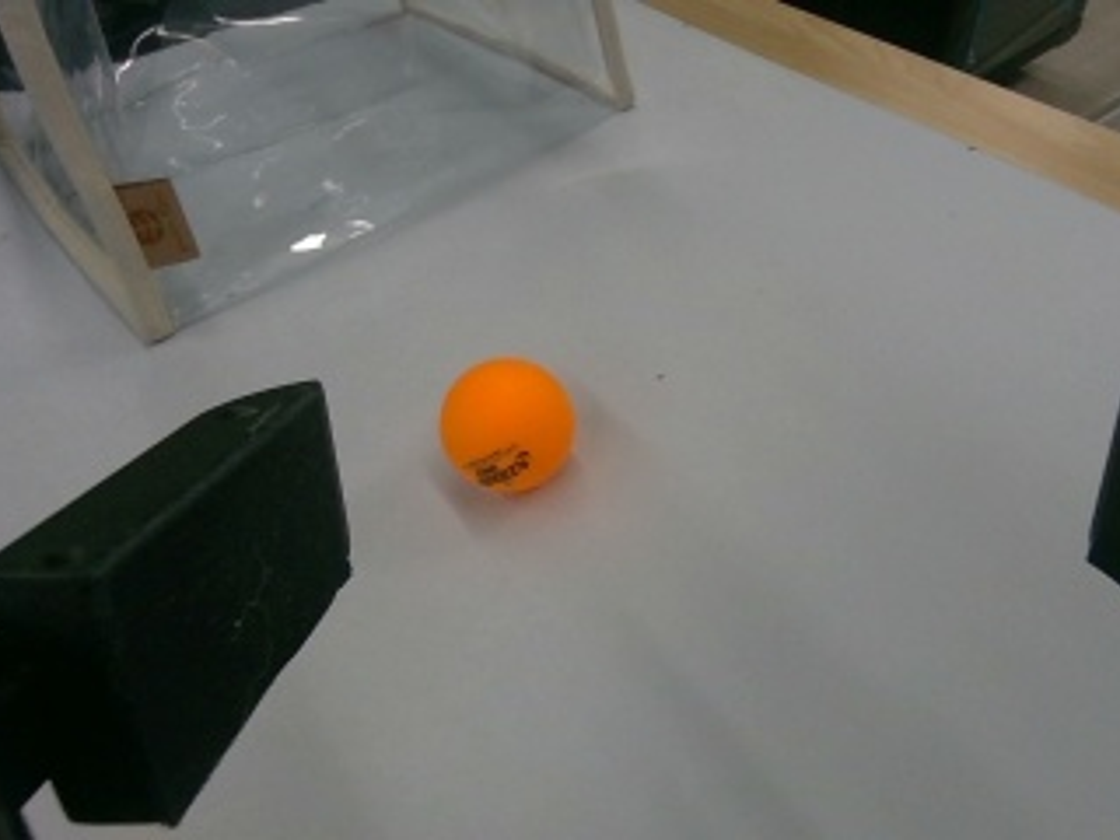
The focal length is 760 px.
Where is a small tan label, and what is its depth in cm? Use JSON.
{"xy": [155, 222], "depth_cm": 26.9}
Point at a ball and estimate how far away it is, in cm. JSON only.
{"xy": [509, 425], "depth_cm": 21.2}
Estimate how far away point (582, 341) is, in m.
0.281
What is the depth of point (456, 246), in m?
0.321
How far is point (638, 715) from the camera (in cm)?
19.2
